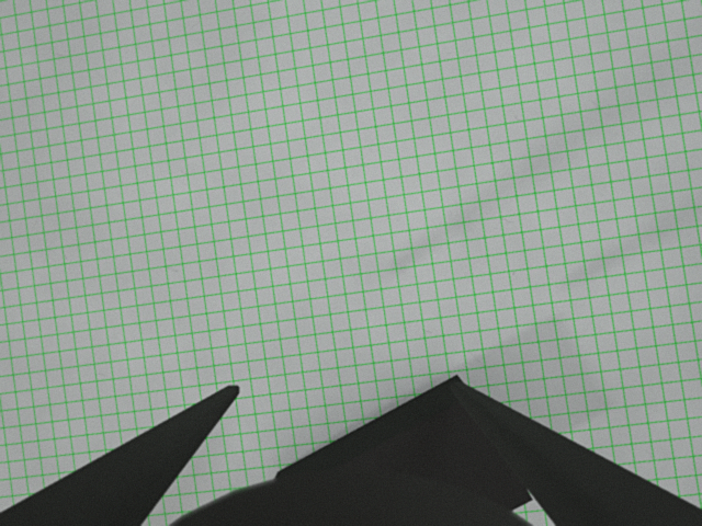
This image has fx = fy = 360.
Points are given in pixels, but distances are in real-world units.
Distance of the point at (457, 295) relative to the point at (592, 82)?
About 14.2 centimeters.
What's the camera's distance to the point at (63, 410)?
About 21.7 centimeters.
The point at (25, 479) and the point at (351, 450): which of them is farther from the lens?
The point at (25, 479).
